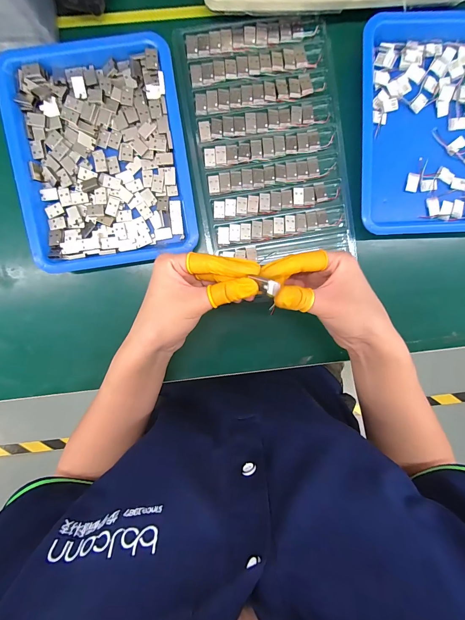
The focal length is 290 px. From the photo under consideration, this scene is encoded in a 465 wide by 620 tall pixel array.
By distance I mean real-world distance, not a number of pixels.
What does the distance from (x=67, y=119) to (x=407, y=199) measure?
1.239 feet

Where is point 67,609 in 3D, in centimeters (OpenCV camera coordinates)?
(-9.2, 16.7, 16.3)

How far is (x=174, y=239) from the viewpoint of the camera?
1.047 feet

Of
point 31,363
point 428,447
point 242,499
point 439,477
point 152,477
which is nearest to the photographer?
point 242,499

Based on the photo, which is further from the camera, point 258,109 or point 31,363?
point 31,363

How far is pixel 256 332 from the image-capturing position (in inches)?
13.57

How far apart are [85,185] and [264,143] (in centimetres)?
19.8

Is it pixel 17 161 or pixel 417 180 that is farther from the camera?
pixel 417 180

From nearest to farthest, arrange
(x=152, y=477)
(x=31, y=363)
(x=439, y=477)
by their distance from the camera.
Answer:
(x=152, y=477) < (x=439, y=477) < (x=31, y=363)

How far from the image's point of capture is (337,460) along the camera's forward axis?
218mm

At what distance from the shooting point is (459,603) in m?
0.154

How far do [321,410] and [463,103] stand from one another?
365mm

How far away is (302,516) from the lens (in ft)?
0.585

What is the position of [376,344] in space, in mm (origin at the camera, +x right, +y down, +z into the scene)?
(124, 29, 246)

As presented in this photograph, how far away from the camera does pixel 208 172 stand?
1.020 ft

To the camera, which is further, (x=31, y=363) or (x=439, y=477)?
(x=31, y=363)

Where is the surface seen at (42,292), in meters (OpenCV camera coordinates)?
(-0.218, -0.019, 0.329)

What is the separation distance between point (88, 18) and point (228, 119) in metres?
0.179

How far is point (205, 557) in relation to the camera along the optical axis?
162 mm

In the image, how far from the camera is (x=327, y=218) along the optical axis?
12.57 inches

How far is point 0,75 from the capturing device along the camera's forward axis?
0.907ft

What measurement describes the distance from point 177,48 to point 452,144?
1.039 ft

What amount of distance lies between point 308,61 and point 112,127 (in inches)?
8.63
